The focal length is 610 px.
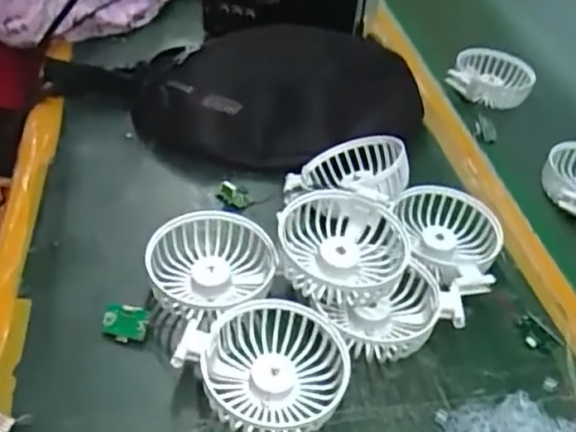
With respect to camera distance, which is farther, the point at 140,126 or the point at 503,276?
the point at 140,126

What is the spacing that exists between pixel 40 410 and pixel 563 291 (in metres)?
0.383

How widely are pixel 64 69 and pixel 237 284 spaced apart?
0.324 meters

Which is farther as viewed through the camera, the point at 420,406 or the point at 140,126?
the point at 140,126

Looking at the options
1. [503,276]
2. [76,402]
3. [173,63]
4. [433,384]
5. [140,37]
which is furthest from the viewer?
[140,37]

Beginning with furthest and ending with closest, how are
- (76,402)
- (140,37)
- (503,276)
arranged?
(140,37) → (503,276) → (76,402)

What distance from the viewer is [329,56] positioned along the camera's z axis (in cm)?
57.4

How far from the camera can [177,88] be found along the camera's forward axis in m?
0.594

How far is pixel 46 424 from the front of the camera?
356 millimetres

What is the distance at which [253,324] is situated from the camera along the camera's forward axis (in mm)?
427

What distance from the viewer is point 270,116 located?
57.7cm

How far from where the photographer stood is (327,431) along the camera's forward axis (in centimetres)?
37.1

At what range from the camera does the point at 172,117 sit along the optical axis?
575mm

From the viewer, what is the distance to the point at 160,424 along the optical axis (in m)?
0.367

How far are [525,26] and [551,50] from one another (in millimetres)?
110

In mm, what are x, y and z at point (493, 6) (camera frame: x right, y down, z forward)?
(548, -559, 1616)

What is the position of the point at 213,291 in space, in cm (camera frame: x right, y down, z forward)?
(-5.4, 5.5, 44.0)

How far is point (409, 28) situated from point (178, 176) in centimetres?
128.5

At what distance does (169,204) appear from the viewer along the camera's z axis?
0.544m

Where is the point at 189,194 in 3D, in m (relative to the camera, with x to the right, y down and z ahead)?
(-0.088, -0.019, 0.543)

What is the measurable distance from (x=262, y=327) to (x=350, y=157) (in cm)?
19.5

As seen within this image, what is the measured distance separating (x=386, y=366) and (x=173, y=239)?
0.179 meters

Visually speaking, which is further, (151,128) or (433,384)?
(151,128)
